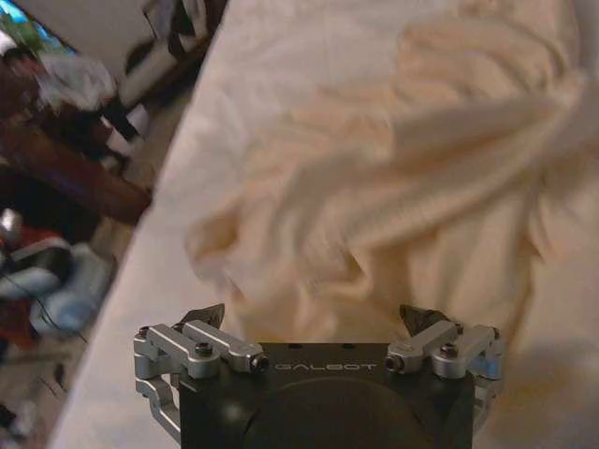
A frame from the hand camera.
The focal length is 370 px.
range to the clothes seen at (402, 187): 21.1 cm.
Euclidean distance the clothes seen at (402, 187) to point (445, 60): 16.0 cm.
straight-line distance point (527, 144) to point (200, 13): 310.5 cm.
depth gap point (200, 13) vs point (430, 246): 253.2 cm.
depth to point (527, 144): 18.7 cm.
